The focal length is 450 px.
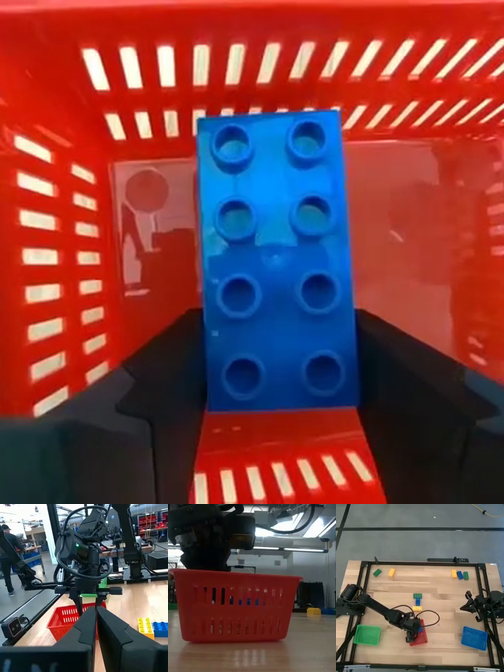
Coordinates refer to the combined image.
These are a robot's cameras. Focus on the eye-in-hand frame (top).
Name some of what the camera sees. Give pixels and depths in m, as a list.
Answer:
- blue block (276,253): 0.097 m
- red tray (20,210): 0.090 m

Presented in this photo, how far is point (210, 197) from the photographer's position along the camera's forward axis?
9.8 cm

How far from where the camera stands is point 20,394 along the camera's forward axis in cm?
8.3

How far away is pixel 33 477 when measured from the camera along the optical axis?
35 mm

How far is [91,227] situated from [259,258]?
0.06m

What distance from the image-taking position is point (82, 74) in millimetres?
100

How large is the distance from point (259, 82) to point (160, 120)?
1.19 inches

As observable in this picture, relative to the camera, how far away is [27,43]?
8.6cm

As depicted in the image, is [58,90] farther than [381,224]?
No

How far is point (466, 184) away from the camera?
163 millimetres

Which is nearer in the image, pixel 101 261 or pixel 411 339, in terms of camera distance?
pixel 411 339

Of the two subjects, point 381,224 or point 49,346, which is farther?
point 381,224

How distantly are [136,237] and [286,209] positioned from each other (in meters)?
0.06

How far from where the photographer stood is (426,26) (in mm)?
100

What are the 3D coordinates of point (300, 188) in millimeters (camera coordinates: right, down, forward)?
(10, -14, 99)

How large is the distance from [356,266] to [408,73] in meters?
0.06

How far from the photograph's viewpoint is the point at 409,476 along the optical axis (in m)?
0.07

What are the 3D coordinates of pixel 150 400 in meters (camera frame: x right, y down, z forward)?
(-0.015, 0.021, 0.064)
